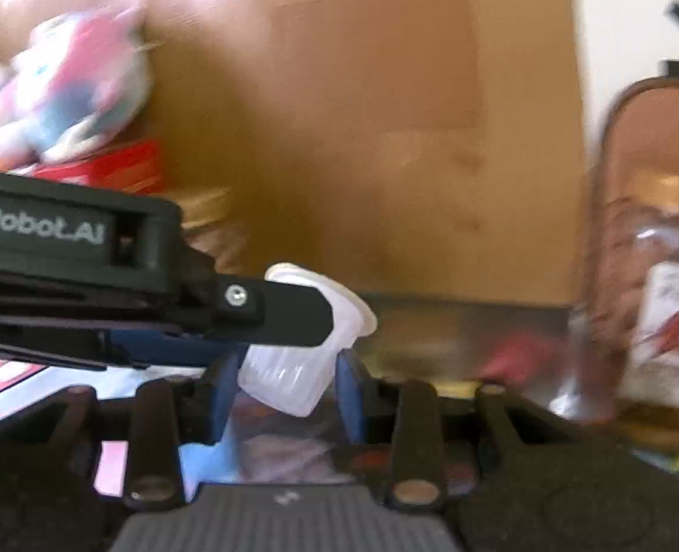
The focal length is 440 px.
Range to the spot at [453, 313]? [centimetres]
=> Depth: 39.6 cm.
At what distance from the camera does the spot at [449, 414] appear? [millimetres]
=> Close to 90 mm.
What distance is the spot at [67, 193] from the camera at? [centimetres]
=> I'd estimate 6.1 cm.
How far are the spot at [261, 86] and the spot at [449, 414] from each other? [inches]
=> That's roughly 14.0 in.
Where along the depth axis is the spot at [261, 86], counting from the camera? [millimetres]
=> Its depth is about 371 mm.
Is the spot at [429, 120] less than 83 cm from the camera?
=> Yes.
